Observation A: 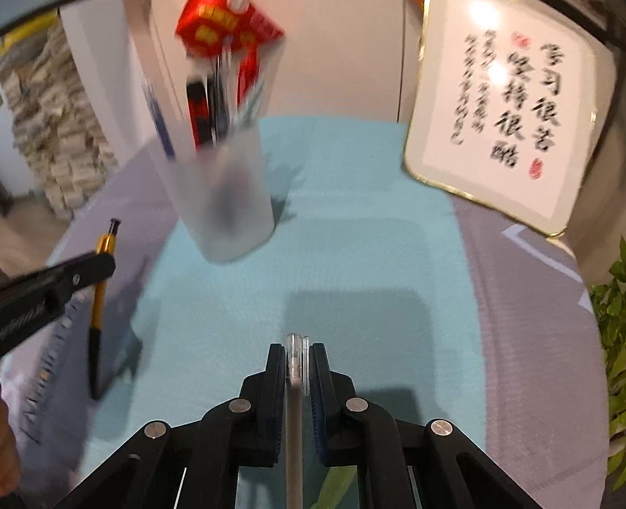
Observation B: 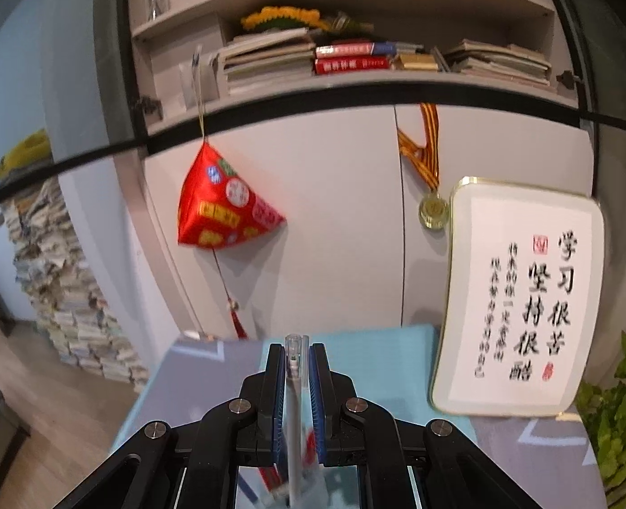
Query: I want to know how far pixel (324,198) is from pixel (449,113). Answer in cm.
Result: 29.1 cm
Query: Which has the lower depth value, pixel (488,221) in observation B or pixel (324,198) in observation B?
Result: pixel (488,221) in observation B
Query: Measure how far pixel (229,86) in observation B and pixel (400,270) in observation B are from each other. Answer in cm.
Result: 53.0 cm
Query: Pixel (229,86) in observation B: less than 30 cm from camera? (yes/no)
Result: no
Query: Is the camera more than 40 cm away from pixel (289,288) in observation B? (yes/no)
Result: yes
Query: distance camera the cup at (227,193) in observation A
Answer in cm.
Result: 16.3 cm
